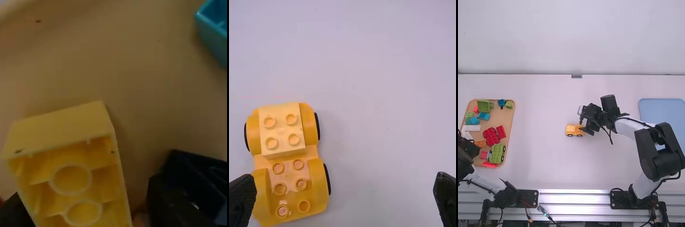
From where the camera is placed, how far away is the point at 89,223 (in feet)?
0.250

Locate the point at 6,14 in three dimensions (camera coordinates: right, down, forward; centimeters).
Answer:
(-3.2, -3.0, 6.4)

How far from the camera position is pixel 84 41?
0.239 feet

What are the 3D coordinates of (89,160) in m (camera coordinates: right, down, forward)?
(-0.007, 0.015, 0.069)

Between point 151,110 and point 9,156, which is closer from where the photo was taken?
point 9,156

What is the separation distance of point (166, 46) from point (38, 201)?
68 mm

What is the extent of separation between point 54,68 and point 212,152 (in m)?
0.082

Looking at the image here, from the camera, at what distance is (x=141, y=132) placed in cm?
9.5

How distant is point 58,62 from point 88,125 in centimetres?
2.4

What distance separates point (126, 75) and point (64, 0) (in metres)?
0.033

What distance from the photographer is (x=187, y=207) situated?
69 millimetres

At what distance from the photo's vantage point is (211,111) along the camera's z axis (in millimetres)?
98

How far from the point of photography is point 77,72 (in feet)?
0.253

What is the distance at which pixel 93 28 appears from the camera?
0.235 ft

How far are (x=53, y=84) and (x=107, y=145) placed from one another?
0.028m

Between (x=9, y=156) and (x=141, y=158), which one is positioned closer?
(x=9, y=156)

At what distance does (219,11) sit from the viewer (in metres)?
0.069

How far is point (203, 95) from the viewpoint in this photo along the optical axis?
9.3 cm

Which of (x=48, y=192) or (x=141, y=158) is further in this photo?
(x=141, y=158)

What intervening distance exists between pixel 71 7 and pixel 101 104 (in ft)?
0.111

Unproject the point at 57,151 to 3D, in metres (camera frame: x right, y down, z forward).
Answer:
(-0.018, 0.012, 0.070)
